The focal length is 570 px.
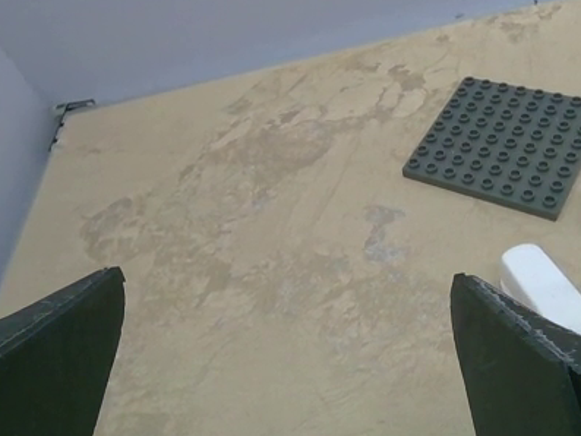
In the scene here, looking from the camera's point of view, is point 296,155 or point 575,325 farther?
point 296,155

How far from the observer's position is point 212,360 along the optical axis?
1.373 feet

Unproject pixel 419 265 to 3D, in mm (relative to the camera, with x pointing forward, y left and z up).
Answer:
(420, -95, -35)

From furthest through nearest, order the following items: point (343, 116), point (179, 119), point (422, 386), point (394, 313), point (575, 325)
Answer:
point (179, 119) > point (343, 116) > point (394, 313) > point (422, 386) > point (575, 325)

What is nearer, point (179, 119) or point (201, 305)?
point (201, 305)

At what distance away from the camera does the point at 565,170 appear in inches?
16.70

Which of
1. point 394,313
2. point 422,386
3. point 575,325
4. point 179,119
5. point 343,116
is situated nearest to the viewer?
point 575,325

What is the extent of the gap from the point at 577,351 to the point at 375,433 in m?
0.28

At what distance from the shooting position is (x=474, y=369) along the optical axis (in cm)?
12.7

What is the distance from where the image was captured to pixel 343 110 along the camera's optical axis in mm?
556

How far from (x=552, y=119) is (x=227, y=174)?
29.2 cm

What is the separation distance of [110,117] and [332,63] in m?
0.26

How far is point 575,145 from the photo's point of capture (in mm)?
433

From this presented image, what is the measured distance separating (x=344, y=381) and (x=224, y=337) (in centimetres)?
9.9

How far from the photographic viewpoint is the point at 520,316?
0.11 metres

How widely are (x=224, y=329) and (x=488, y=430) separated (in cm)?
32.9

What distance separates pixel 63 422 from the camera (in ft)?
0.38

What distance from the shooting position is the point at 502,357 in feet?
0.36

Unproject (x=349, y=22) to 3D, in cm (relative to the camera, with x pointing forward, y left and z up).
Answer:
(63.9, -6.7, 22.3)

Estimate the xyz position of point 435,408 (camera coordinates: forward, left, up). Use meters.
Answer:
(0.352, -0.089, -0.117)

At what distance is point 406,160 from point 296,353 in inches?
7.67

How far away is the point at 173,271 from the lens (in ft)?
1.59

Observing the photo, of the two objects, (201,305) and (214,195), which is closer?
(201,305)
